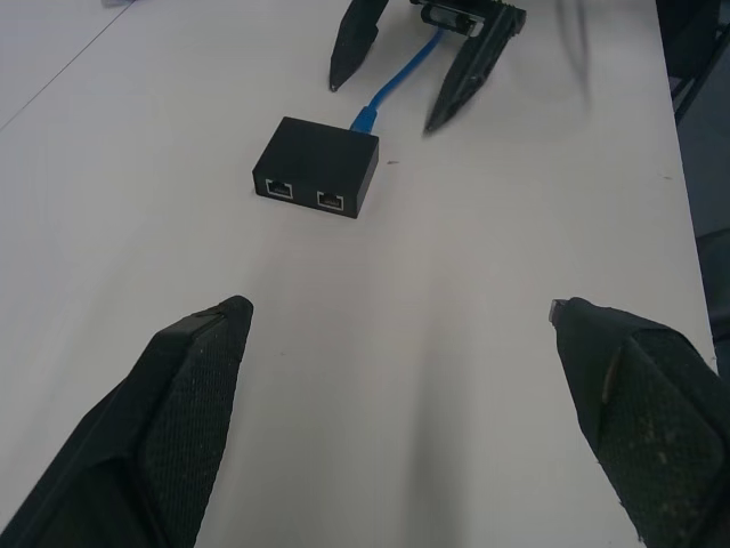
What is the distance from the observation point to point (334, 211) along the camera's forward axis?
0.226 metres

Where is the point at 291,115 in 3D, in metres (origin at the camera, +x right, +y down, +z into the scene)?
(-0.043, -0.094, 0.263)

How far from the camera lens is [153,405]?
6.2 centimetres

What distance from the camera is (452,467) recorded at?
0.165 m

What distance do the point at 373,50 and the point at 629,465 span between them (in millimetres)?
288

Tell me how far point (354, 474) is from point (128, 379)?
11.5 centimetres

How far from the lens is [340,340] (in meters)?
0.191

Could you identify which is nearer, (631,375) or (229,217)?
(631,375)

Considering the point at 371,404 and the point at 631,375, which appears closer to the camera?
the point at 631,375

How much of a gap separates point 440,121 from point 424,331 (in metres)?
0.125

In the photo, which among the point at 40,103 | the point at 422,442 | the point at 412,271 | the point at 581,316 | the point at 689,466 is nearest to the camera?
the point at 689,466

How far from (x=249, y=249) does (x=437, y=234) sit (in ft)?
0.300

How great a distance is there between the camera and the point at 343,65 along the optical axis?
0.879 feet

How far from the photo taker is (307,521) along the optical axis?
0.492ft

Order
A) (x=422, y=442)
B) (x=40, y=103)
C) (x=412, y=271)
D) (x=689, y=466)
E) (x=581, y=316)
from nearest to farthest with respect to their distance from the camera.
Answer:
(x=689, y=466), (x=581, y=316), (x=422, y=442), (x=412, y=271), (x=40, y=103)

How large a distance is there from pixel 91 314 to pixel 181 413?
0.503 feet

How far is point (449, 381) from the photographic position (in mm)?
183

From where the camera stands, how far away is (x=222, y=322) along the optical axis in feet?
0.284

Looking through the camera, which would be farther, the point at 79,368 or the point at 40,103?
the point at 40,103

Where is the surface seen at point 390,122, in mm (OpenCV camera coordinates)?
(15, -89, 260)

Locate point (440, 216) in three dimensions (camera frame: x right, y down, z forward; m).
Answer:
(0.038, -0.030, 0.228)

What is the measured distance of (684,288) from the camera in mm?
215
